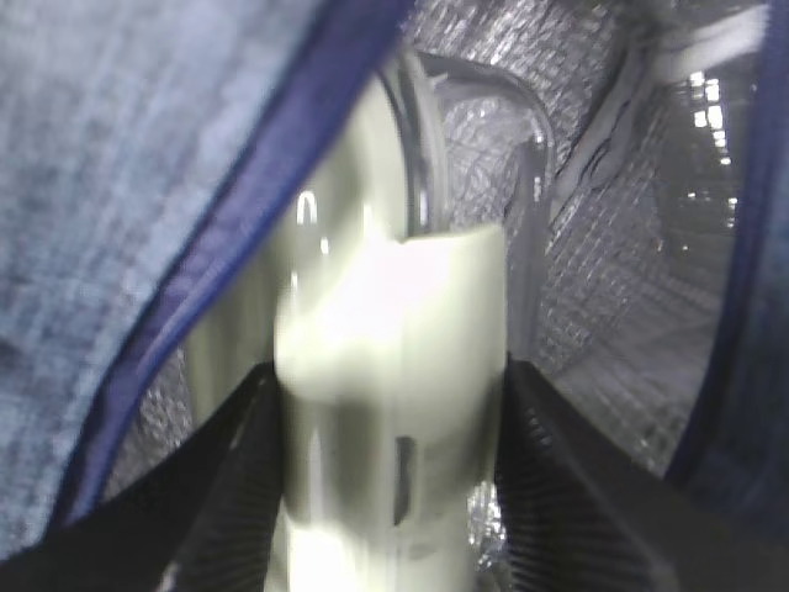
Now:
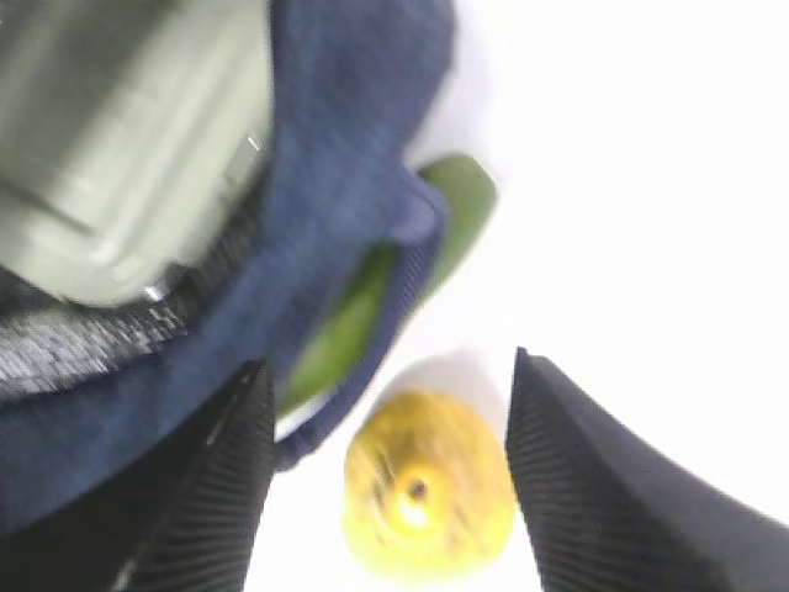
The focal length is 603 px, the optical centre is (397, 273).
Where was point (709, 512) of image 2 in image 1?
on the gripper
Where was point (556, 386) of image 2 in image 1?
on the gripper
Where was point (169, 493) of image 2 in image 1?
on the gripper
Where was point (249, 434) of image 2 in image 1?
on the gripper
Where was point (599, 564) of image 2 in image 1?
on the gripper
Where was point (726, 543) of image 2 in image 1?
on the gripper
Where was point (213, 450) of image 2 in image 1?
on the gripper
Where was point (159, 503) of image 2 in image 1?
on the gripper
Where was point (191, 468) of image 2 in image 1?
on the gripper
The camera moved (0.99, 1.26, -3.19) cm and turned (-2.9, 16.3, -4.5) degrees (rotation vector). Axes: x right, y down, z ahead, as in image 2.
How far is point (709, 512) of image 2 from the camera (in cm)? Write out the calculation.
In image 1: it moves with the camera, so can't triangulate
Estimated depth ≈ 7.0 cm
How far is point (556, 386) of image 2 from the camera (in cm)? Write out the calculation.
In image 1: it moves with the camera, so can't triangulate
Estimated depth ≈ 10.3 cm
